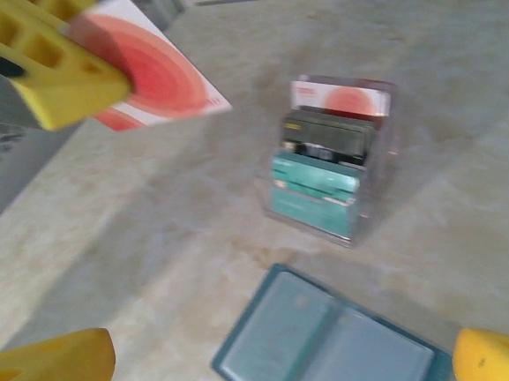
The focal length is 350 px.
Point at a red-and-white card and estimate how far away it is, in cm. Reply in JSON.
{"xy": [154, 74], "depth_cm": 13.4}
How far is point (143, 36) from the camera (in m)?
0.117
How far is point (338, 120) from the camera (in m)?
0.294
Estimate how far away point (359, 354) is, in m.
0.246
